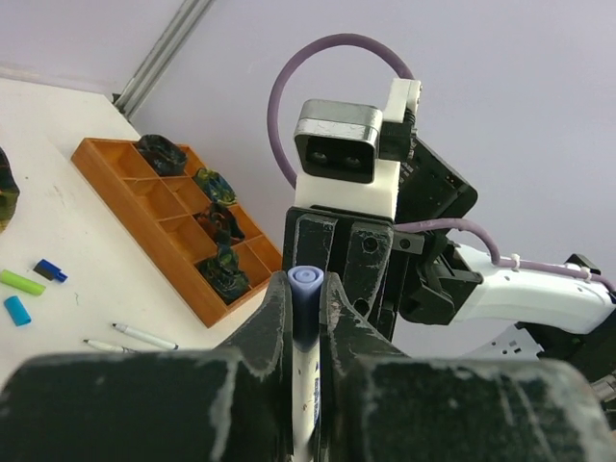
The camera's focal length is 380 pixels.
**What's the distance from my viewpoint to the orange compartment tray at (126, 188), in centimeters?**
55.9

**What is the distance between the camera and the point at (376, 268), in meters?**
0.196

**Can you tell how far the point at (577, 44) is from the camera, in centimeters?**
61.4

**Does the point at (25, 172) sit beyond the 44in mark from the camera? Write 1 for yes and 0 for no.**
0

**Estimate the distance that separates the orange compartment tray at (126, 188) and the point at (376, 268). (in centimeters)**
48.7

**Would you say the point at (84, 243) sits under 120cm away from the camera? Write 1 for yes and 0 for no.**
1

